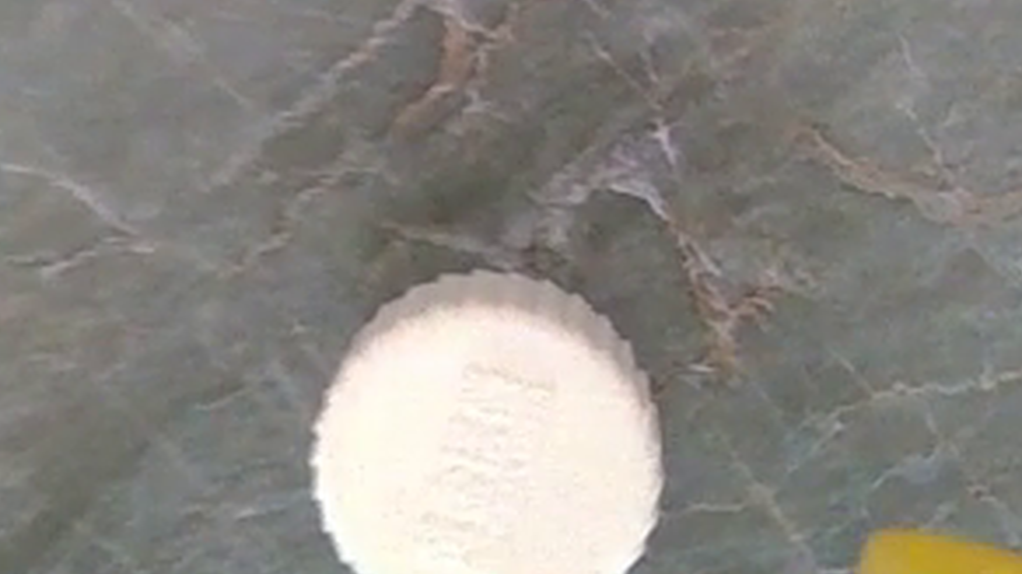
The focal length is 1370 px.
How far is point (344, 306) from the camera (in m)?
0.176
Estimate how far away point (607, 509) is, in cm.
15.8
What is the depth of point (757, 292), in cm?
16.8
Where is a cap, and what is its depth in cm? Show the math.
Pixel: (484, 456)
Opposite edges: (313, 453), (659, 453)
Span in the image = 659 - 313 = 346 px
True span ≈ 4.1 cm
Distance = focal length · true span / span in the image = 1370 · 4.1 / 346 = 16.2 cm
